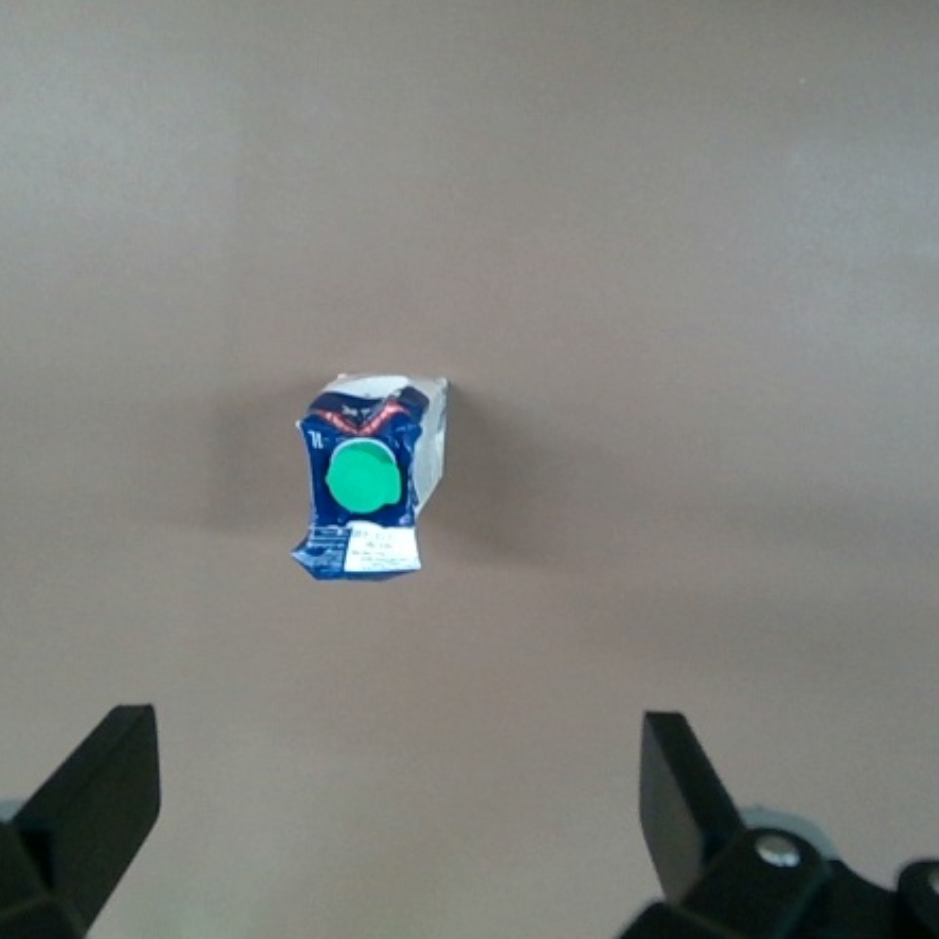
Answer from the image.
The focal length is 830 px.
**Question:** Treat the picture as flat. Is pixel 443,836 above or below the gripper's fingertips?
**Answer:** below

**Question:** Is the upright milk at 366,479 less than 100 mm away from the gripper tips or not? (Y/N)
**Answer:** N

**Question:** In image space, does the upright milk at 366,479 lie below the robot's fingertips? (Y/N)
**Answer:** N

